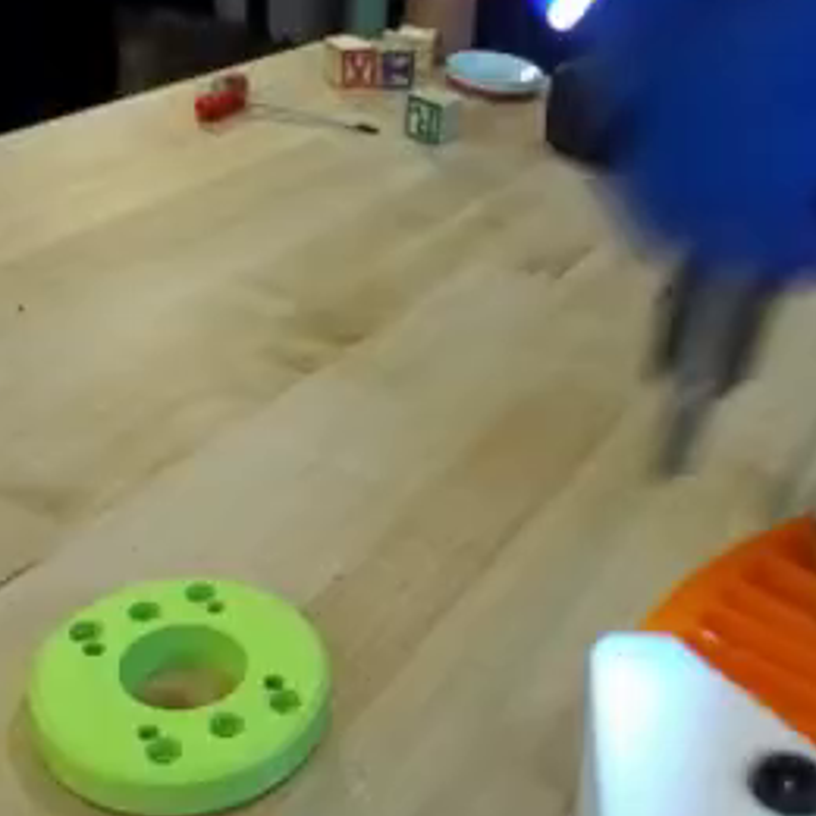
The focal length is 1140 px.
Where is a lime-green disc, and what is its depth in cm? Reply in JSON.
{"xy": [180, 676], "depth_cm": 37.2}
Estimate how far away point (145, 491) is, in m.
0.46
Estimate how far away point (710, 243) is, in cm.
11.1
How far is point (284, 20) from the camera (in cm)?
287.9
